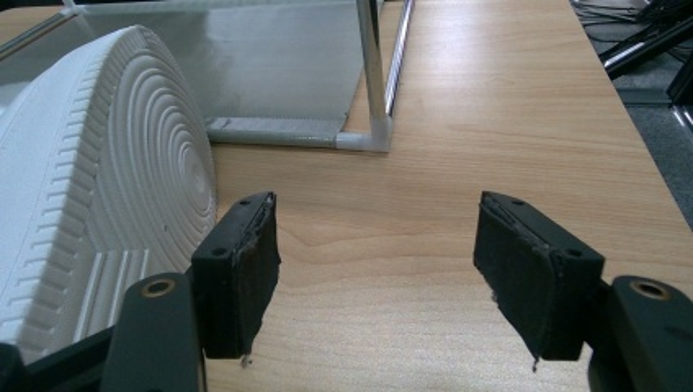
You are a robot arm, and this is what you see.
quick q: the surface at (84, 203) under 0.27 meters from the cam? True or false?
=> true
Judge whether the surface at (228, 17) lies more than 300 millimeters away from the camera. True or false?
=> true
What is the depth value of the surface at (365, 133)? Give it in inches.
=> 10.0 inches
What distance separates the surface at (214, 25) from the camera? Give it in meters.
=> 0.403 meters
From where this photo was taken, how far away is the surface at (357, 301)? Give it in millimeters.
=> 173 millimeters
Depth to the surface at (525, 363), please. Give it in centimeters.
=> 14.8 centimeters
